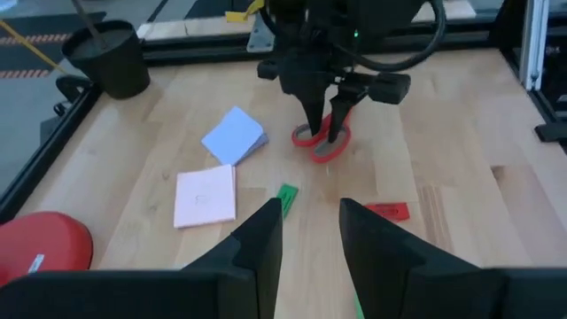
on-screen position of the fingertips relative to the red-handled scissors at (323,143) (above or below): Below.
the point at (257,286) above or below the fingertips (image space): Below.
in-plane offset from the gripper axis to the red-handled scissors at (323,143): Right by 0.04 metres and down by 0.06 metres.
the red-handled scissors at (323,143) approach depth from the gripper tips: 0.29 metres.
